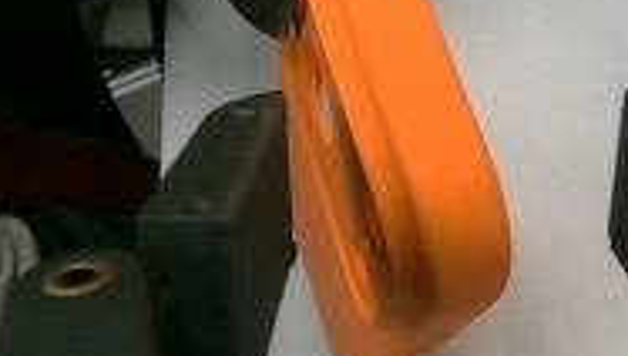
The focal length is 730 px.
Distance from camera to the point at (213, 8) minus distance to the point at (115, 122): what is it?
about -5.4 in
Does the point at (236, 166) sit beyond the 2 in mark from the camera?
yes
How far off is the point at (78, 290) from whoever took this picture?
about 3.0 in
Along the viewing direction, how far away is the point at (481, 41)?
about 11.8 in
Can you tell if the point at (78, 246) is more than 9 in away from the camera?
yes
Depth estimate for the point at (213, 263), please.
about 3.0 in
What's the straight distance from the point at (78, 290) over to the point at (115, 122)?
about 18.4 in
